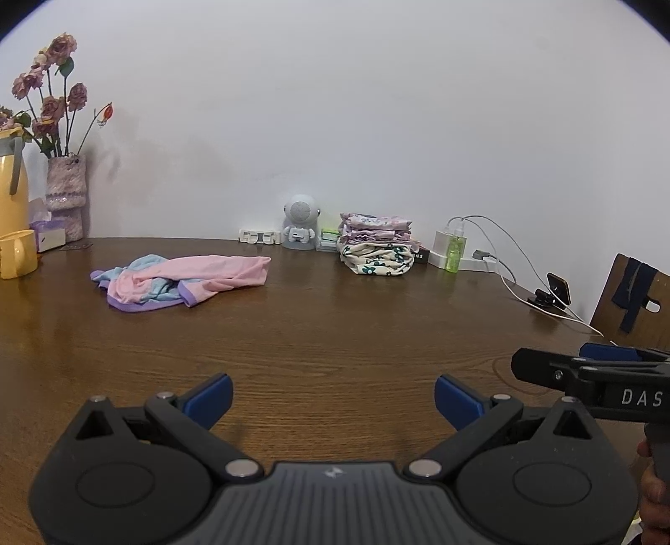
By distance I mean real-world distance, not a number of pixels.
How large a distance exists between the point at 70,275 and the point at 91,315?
0.21 metres

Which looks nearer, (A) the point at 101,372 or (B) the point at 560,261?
(A) the point at 101,372

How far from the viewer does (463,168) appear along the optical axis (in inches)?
30.96

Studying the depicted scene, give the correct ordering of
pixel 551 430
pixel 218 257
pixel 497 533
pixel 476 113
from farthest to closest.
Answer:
pixel 476 113, pixel 218 257, pixel 551 430, pixel 497 533

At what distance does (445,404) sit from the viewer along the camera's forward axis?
4.94 inches

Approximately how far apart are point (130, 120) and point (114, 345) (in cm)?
74.7

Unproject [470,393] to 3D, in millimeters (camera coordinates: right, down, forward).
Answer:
(51, 35, 106)

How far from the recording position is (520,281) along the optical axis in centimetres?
93.8

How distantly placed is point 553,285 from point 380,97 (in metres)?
0.64

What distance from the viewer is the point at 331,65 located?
0.64 m

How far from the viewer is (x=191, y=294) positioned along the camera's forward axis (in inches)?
14.14

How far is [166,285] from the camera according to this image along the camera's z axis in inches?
14.54

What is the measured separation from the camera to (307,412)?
221 millimetres

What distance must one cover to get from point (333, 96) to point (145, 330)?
71.4 centimetres

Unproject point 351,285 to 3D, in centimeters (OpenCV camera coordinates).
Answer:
(2.8, -2.8, 52.3)

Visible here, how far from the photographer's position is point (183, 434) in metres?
0.07

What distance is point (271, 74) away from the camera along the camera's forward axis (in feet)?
2.09

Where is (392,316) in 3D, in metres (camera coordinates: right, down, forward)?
(0.078, 0.019, 0.419)

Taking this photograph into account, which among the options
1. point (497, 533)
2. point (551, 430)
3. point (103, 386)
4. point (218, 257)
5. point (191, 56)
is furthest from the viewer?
point (191, 56)

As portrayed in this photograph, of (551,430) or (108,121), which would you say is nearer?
(551,430)

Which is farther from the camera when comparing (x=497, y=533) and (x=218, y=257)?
(x=218, y=257)

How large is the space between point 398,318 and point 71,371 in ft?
1.27

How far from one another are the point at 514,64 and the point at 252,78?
2.705 feet
